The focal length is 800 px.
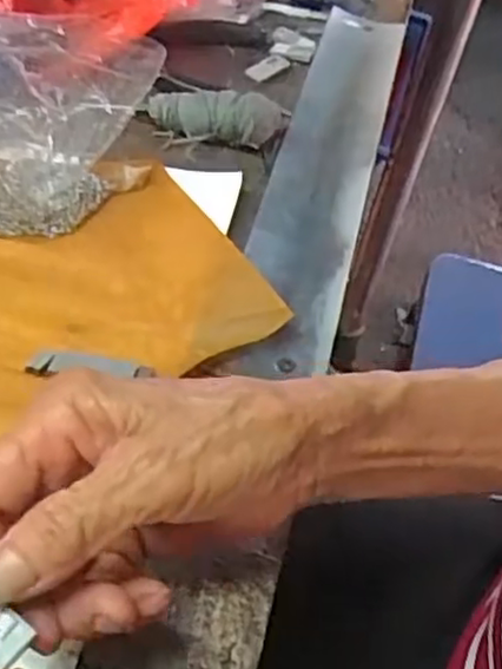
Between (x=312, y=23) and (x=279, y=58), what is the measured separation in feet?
0.207

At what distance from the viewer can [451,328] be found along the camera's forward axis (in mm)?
1172

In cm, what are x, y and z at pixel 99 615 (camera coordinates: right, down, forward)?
(-4.3, 7.9, 22.5)

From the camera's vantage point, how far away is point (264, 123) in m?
0.445

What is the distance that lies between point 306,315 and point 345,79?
0.710 feet

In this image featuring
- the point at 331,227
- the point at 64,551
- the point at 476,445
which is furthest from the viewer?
the point at 331,227

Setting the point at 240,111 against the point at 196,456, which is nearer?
the point at 196,456

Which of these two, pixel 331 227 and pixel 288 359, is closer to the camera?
pixel 288 359

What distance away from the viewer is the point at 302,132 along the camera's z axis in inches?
18.41

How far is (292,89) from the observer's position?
0.518 meters

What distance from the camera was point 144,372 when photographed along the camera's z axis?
337 mm

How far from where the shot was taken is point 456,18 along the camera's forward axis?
776mm

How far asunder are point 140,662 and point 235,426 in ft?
0.307

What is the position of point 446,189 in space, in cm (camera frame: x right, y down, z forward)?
(37.7, -28.2, 157.5)

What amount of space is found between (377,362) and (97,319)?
0.912 m

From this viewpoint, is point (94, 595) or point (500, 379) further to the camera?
point (500, 379)

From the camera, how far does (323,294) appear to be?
376 millimetres

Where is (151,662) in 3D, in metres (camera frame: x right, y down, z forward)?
(-0.033, 0.108, 0.264)

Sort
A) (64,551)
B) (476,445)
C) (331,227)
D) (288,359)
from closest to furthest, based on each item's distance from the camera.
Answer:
(64,551)
(476,445)
(288,359)
(331,227)

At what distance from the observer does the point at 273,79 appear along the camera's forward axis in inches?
20.28

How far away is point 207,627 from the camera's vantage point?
0.903 feet

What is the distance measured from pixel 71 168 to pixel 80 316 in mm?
94

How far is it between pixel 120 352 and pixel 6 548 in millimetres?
133
